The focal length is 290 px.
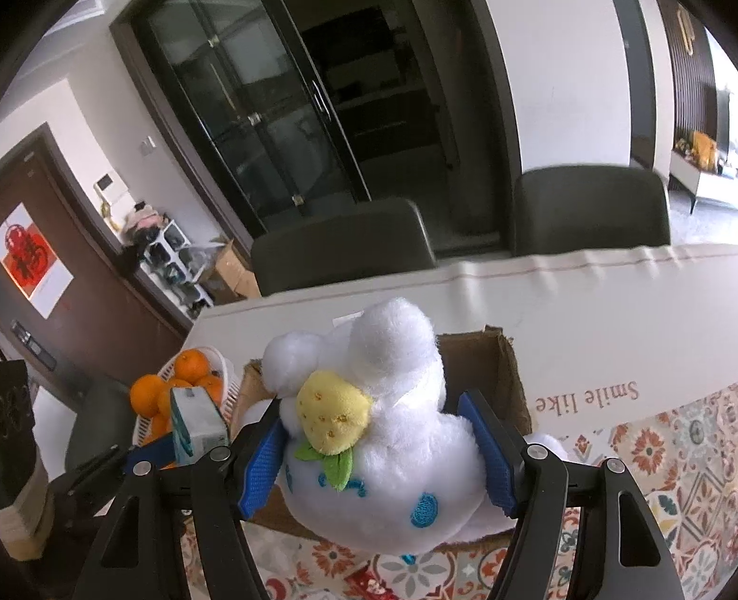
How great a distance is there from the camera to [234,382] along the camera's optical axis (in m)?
0.410

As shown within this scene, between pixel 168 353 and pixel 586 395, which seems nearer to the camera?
pixel 586 395

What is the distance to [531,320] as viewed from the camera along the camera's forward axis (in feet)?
1.163

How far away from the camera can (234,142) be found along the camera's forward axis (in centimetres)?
122.5

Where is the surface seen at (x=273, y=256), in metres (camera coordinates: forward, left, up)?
(0.565, 0.192, 0.088)

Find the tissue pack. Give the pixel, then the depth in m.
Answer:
(198, 423), 0.113 m

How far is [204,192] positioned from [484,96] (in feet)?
4.831

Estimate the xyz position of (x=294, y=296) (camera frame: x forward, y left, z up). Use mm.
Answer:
(574, 149, 8)

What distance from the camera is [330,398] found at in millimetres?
79

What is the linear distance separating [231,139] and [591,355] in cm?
162.0

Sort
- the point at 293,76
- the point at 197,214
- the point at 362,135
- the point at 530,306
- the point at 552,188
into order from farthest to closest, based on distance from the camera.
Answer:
1. the point at 362,135
2. the point at 197,214
3. the point at 293,76
4. the point at 552,188
5. the point at 530,306

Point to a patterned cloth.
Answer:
(680,466)

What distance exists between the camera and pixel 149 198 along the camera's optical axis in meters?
1.365

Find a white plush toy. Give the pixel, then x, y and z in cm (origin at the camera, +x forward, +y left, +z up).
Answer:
(387, 447), at (7.7, -0.5, -4.2)

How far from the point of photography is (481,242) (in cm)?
153.5

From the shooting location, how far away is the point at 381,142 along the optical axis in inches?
107.99

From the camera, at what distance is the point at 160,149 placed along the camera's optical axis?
1124 millimetres

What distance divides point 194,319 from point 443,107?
2029 millimetres

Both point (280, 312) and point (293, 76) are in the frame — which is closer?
point (280, 312)

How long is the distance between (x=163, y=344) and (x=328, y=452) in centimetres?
220.2
